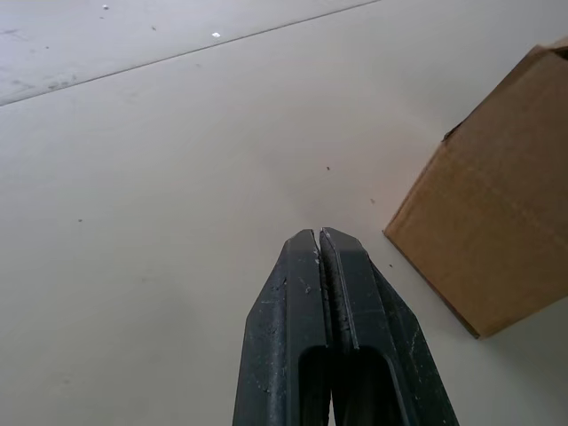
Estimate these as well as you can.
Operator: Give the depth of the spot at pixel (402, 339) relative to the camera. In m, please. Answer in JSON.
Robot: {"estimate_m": 0.061}
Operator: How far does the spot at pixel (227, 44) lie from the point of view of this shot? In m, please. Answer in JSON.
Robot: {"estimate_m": 0.235}
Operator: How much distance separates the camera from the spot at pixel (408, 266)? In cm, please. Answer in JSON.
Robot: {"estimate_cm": 17.2}
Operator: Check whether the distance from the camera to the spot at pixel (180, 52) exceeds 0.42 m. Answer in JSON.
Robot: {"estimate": false}
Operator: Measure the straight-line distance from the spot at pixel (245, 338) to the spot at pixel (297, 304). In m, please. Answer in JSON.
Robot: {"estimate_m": 0.011}
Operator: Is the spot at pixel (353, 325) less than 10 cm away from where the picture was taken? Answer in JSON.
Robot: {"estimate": true}
